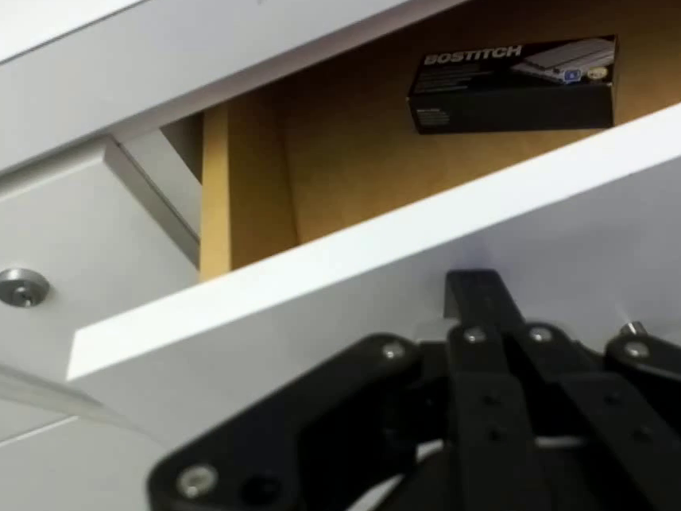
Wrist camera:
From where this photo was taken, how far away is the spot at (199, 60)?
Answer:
Close to 22.5 cm.
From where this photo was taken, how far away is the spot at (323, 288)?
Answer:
Close to 16.1 cm.
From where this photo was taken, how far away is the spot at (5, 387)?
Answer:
Close to 33.6 cm.
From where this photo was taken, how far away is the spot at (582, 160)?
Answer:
Close to 15.6 cm.
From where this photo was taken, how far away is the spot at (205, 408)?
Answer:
Close to 19.2 cm.
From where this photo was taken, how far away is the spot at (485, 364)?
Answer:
Close to 11.2 cm.
